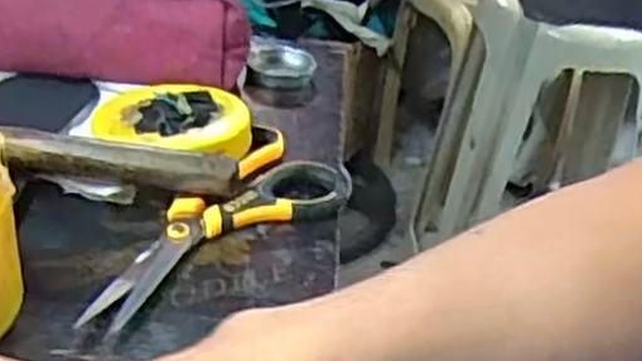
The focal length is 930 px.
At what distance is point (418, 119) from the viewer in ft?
6.878

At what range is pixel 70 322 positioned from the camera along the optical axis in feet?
1.402

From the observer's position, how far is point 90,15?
0.596 meters

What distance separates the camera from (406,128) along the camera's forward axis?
2.104 meters

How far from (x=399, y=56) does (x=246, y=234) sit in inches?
53.83

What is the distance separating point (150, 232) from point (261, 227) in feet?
0.195

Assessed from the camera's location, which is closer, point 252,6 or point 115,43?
point 115,43

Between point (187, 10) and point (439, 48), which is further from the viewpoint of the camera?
point (439, 48)

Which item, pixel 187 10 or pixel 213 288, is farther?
pixel 187 10

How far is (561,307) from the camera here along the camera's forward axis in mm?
334

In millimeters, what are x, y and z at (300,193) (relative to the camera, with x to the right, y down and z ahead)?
(-12, 8, 531)

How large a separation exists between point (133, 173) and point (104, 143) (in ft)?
0.074

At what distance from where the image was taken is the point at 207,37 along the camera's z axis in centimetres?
61.0

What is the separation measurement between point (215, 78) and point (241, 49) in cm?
2.6

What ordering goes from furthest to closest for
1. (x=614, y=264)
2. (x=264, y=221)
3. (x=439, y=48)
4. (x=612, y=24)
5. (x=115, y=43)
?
1. (x=439, y=48)
2. (x=612, y=24)
3. (x=115, y=43)
4. (x=264, y=221)
5. (x=614, y=264)

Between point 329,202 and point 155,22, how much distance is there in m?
0.171

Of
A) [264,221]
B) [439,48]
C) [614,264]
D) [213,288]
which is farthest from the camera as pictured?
[439,48]

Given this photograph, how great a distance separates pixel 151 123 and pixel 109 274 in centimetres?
11.0

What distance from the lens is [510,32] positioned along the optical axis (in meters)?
1.281

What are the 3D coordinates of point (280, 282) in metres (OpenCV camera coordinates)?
(-0.021, 0.051, 0.468)

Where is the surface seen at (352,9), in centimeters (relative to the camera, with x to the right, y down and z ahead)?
(5.7, -30.8, 174.1)

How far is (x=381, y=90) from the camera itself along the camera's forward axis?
1.827m

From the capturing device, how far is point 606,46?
126.2 cm
